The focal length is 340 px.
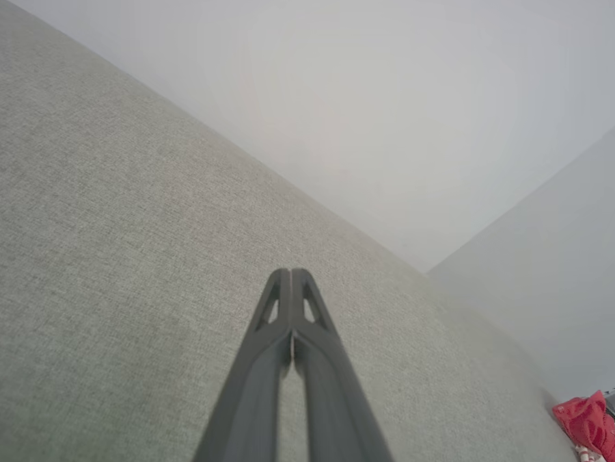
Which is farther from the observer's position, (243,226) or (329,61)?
(329,61)

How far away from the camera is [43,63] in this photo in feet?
0.888

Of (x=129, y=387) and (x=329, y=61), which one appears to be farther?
(x=329, y=61)

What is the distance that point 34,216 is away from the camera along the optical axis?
174 mm

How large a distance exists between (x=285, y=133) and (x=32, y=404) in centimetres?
52.0

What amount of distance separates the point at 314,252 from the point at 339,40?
35.4cm

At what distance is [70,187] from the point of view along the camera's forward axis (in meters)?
0.200

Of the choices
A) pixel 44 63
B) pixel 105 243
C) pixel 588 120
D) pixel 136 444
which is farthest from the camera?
pixel 588 120

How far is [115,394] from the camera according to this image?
0.150m

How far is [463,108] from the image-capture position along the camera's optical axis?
56.6 centimetres

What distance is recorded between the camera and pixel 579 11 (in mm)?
470

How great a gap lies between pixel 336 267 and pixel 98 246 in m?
0.207

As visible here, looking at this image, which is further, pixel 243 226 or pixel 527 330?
pixel 527 330

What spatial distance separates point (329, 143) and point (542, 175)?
412 mm

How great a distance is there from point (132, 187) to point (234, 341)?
12.8 cm

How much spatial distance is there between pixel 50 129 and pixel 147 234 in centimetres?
10.5

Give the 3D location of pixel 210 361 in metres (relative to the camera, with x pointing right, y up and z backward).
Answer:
(-0.054, -0.072, -0.185)

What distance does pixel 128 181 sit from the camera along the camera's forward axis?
0.768ft

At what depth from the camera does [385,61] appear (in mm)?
519

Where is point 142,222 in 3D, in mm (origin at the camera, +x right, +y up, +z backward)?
(-108, 6, -216)

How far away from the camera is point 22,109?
0.717 ft

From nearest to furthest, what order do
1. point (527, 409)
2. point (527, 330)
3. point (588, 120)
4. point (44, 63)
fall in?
1. point (44, 63)
2. point (527, 409)
3. point (588, 120)
4. point (527, 330)

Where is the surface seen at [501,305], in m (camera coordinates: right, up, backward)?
(0.489, -0.189, -0.872)
